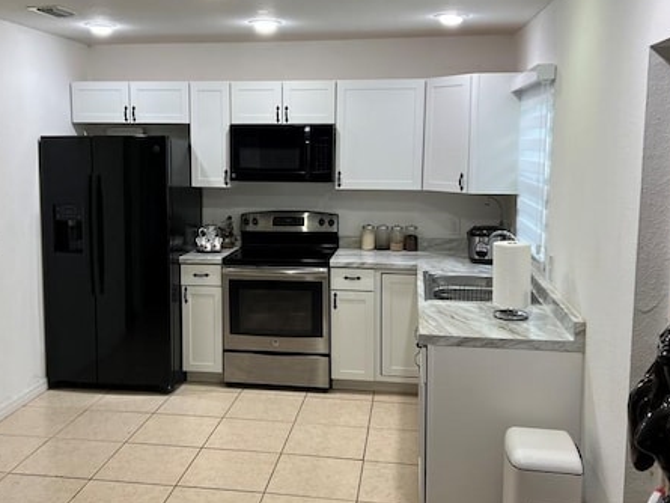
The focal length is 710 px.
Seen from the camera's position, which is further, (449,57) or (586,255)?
(449,57)

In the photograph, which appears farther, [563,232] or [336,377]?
[336,377]

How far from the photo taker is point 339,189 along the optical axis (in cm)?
512

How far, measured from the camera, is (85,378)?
4.70 meters

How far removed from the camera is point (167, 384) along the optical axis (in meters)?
4.69

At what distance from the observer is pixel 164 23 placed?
13.8 feet

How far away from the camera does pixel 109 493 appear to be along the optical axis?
3.36m

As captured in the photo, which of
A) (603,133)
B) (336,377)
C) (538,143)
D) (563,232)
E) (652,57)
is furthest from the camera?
(336,377)

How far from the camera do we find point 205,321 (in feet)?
15.9

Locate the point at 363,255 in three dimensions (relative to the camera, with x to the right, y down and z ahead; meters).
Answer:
(0.20, 0.02, 5.00)

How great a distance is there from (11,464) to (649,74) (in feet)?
11.2

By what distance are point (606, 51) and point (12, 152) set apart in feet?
11.1

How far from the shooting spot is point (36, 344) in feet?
15.1

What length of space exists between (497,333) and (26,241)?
304 centimetres

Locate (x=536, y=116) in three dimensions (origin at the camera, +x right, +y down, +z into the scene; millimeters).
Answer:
(1107, -746, 3987)

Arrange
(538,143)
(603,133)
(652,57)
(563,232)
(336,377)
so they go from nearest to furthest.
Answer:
(652,57)
(603,133)
(563,232)
(538,143)
(336,377)

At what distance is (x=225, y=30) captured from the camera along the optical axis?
4573mm

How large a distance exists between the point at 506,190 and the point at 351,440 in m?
1.81

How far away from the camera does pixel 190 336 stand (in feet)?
15.9

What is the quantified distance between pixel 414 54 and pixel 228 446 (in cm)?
295

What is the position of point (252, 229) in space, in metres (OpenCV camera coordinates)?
(-0.63, -0.17, 5.32)

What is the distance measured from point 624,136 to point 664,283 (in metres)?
0.50
